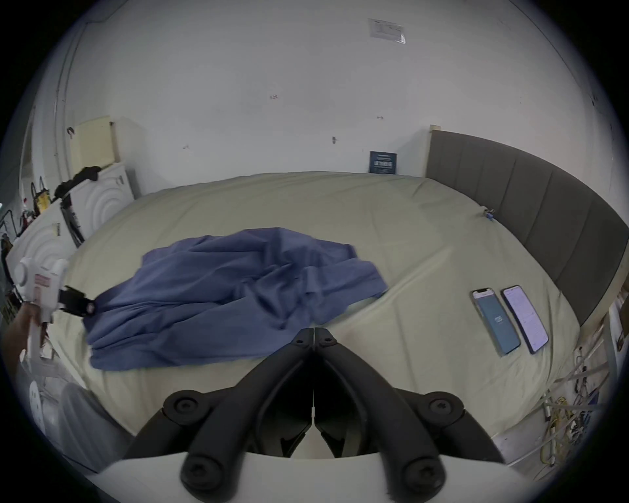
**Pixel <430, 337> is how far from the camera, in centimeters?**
22.2 cm

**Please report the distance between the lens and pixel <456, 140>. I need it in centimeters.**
61.0 cm

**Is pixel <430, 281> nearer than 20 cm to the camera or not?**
no

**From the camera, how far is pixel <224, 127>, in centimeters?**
89.0 cm

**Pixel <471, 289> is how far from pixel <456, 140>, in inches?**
30.9 in

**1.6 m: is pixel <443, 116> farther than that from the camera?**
no

